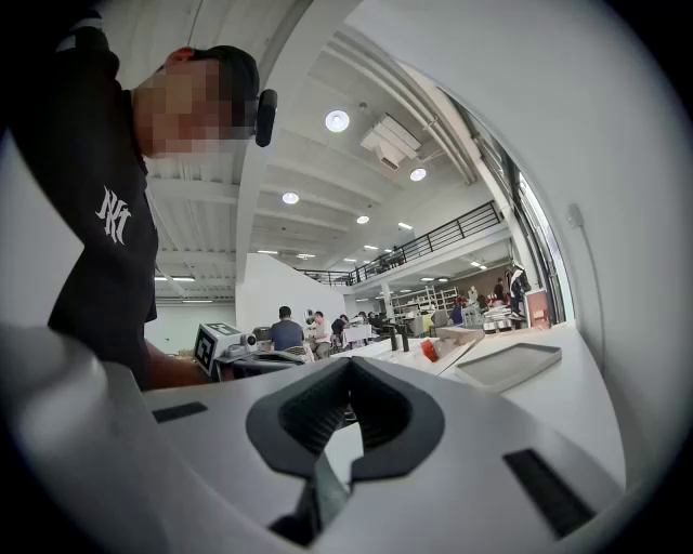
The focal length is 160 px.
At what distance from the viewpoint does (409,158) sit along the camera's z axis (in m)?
4.473

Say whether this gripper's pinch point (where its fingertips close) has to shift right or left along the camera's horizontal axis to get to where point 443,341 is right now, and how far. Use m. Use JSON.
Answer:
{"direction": "right", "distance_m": 0.651}

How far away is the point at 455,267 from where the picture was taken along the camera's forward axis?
6062mm

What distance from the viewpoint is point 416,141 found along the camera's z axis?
3679 mm

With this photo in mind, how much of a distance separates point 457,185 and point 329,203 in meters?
4.774

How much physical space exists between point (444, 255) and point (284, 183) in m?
5.980

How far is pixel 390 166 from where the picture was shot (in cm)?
396.3

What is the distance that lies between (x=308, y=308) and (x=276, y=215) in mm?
3765

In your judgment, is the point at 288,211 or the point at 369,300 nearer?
the point at 288,211

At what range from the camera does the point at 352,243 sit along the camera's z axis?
760.4cm

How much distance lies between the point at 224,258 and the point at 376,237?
5.551m

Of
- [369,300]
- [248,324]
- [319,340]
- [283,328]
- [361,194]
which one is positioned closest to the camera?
[283,328]

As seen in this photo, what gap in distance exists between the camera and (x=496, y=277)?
5.312 metres

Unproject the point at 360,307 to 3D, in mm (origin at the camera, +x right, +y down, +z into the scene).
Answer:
(485, 1602, 7883)

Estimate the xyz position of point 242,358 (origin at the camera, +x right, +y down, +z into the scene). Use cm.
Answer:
(-17.0, 13.1, 21.2)

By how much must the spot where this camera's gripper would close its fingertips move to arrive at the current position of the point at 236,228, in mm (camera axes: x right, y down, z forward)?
(-1545, -689, 1812)

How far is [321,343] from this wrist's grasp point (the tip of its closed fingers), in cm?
356.8

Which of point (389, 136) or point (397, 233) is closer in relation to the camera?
point (389, 136)

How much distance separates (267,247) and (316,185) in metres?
3.920

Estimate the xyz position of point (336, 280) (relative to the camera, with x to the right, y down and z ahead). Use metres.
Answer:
(-0.691, 0.273, 8.026)

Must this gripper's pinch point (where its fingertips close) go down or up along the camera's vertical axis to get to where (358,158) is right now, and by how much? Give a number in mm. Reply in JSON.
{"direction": "up", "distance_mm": 3642}

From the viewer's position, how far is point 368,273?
7.888 m

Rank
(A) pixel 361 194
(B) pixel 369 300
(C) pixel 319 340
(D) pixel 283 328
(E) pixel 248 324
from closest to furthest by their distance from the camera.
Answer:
(D) pixel 283 328, (C) pixel 319 340, (E) pixel 248 324, (A) pixel 361 194, (B) pixel 369 300

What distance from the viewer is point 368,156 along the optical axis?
14.251 ft

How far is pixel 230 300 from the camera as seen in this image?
5033mm

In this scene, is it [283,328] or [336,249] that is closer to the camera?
[283,328]

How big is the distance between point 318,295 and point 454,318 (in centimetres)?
447.4
